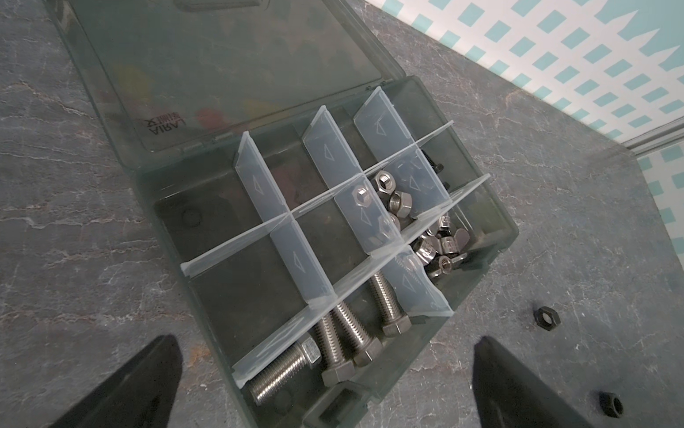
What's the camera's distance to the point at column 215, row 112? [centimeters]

25.7 cm.

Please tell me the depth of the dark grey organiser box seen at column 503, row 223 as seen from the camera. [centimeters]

33.2 cm.

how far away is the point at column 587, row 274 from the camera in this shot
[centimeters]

44.8 cm.

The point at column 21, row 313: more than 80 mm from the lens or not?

Yes.

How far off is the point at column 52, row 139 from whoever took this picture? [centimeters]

19.6 cm.

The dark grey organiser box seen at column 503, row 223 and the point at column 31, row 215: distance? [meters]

0.404 m.

